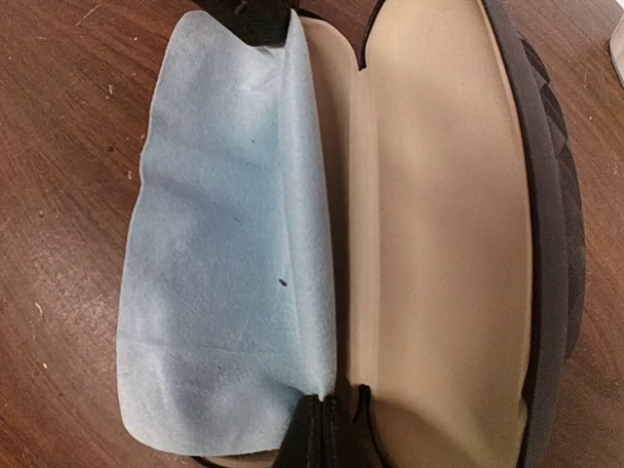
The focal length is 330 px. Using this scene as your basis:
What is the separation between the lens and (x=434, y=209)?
0.08m

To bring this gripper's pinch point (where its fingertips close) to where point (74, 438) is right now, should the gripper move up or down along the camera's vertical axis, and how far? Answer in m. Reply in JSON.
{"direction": "down", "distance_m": 0.027}

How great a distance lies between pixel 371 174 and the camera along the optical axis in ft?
0.34

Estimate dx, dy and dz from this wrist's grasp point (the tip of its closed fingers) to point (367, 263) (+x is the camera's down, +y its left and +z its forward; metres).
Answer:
(-0.045, -0.014, 0.009)

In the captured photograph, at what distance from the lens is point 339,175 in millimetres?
108

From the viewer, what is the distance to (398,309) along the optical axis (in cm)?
8.9

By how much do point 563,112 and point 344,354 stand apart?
18.2cm

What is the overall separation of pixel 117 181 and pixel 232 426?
0.312ft

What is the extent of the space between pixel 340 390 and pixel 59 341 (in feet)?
0.35

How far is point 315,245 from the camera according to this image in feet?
0.29

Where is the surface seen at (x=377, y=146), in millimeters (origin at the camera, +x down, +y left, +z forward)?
(-27, -20, 103)

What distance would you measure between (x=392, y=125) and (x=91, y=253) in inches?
4.52

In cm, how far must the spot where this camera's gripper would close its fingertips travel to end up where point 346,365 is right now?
1.6

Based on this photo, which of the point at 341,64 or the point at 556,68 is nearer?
the point at 341,64

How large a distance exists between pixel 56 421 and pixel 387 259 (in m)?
0.14

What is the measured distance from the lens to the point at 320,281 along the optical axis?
3.50 inches

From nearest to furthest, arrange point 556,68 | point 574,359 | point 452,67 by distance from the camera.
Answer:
point 452,67 < point 574,359 < point 556,68

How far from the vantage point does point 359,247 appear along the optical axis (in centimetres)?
10.3

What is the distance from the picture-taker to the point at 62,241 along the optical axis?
10.2 centimetres

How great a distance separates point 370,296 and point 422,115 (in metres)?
0.06

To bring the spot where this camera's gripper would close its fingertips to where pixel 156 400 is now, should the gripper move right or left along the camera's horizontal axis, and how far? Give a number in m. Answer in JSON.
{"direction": "left", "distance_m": 0.047}

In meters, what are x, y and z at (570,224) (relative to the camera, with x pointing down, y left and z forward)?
(-0.002, -0.085, 0.088)

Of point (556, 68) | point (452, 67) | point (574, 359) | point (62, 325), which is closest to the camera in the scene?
point (452, 67)

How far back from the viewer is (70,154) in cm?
10.9

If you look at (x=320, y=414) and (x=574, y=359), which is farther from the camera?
(x=574, y=359)

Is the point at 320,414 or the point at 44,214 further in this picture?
the point at 44,214

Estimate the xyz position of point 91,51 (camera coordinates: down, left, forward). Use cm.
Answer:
(-8.7, 10.9, 11.8)
